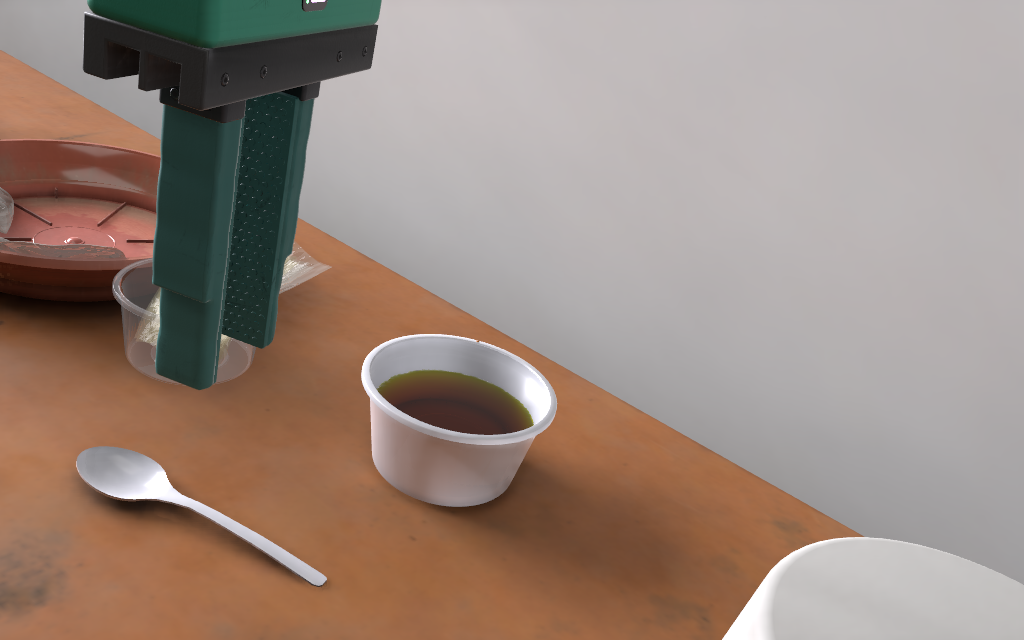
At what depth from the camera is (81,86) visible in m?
1.361

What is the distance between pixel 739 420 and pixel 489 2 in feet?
1.529

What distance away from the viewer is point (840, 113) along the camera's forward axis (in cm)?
71.1

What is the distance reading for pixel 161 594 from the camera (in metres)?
0.425

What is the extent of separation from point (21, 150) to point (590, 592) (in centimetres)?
60.9

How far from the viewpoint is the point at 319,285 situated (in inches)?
29.65

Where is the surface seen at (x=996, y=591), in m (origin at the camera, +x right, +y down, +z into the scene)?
(0.205, 0.115, 0.385)

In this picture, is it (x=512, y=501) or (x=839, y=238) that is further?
(x=839, y=238)

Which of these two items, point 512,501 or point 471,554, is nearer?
point 471,554

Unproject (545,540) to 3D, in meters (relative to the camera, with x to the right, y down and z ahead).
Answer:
(0.019, 0.127, 0.523)

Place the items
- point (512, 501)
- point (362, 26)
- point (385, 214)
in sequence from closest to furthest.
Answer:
point (362, 26)
point (512, 501)
point (385, 214)

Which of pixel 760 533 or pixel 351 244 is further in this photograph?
pixel 351 244

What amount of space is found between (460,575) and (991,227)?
1.533 ft

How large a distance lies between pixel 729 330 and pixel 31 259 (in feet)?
1.818

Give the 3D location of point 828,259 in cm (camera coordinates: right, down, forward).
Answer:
(25.9, -4.9, 74.2)

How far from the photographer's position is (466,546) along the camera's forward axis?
0.503 metres

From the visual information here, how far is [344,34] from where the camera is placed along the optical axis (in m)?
0.371

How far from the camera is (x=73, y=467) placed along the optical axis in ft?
1.604

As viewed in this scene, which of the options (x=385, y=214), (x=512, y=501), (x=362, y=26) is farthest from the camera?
(x=385, y=214)

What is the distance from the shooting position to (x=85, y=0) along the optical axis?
1305 mm

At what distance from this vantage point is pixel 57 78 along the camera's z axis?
4.584 ft

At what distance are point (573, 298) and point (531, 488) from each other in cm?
36.5

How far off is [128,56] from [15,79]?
893 mm
